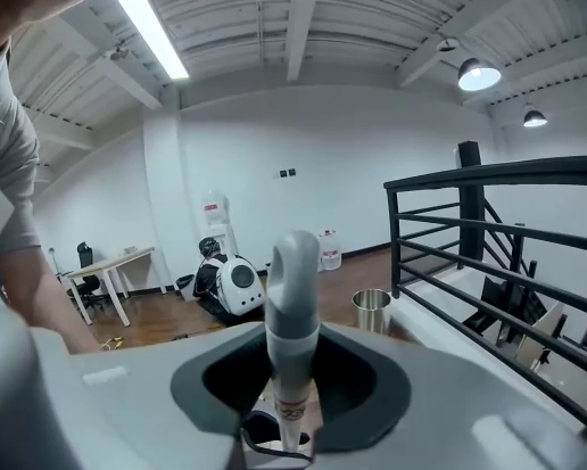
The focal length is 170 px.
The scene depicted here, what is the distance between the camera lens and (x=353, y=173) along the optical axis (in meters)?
2.35

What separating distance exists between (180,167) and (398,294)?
273.4 cm

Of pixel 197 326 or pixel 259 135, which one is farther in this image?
pixel 259 135

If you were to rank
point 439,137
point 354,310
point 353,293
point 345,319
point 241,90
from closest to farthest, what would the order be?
point 354,310 → point 345,319 → point 353,293 → point 241,90 → point 439,137

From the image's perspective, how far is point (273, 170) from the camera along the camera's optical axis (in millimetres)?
2243

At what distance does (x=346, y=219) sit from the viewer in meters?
2.45

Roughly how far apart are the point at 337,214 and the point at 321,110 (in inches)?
59.88

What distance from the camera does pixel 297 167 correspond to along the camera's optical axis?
2.27m

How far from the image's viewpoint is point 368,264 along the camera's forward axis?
86.08 inches

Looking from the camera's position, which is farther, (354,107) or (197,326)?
(354,107)

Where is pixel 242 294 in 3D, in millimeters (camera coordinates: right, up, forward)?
(-373, -435, 1202)

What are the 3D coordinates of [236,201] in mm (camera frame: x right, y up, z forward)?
(-781, 450, 2262)

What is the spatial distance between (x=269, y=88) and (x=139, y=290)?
3.79 metres

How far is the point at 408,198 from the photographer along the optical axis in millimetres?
2497

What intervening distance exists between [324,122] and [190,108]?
1.94 m

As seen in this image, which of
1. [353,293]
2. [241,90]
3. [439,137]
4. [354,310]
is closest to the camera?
[354,310]

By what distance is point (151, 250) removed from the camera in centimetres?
218.6

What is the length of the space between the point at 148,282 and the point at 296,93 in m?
3.69

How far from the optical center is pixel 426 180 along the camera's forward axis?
72.9cm

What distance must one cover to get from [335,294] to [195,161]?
2.45 metres

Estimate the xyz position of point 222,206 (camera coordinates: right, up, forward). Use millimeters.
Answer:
(-917, 369, 2121)

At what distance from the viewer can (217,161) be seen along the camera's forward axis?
84.30 inches

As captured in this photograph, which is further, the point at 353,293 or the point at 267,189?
the point at 267,189
